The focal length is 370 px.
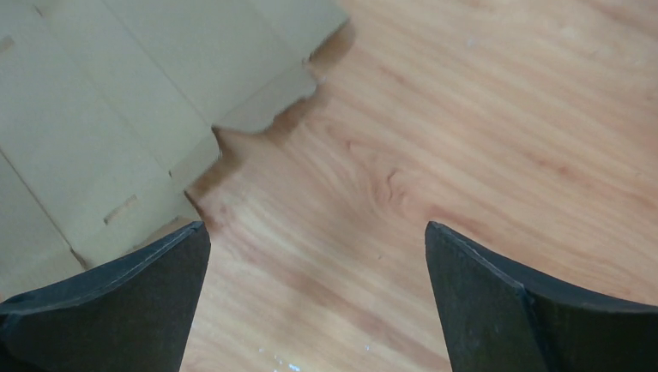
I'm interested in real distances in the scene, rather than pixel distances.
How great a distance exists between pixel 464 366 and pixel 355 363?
0.169 metres

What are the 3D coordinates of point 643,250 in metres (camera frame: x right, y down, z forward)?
(0.236, 0.049, 0.280)

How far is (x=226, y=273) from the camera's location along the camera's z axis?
26.9 centimetres

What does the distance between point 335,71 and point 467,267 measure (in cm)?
22.7

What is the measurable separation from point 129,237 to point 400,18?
27.8cm

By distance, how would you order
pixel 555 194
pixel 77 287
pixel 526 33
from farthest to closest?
pixel 526 33, pixel 555 194, pixel 77 287

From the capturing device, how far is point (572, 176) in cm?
28.9

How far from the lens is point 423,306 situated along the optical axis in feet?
0.883

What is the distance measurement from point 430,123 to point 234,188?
16.1cm

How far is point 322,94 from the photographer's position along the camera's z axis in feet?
0.970

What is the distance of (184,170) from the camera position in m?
0.282

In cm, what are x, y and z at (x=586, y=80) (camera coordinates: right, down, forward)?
(20.8, -8.6, 30.3)

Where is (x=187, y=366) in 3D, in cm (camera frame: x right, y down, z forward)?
(-10.1, 12.9, 25.7)

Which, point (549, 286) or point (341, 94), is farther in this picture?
point (341, 94)

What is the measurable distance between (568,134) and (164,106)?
322mm

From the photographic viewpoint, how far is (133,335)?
89 millimetres

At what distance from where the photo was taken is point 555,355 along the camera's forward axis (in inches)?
2.68

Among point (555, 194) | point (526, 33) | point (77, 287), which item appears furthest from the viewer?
point (526, 33)

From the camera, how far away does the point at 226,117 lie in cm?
29.0

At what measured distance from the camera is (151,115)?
0.289 meters

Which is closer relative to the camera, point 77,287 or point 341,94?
point 77,287

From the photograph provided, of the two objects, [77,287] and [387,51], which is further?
[387,51]

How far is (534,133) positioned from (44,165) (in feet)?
1.269
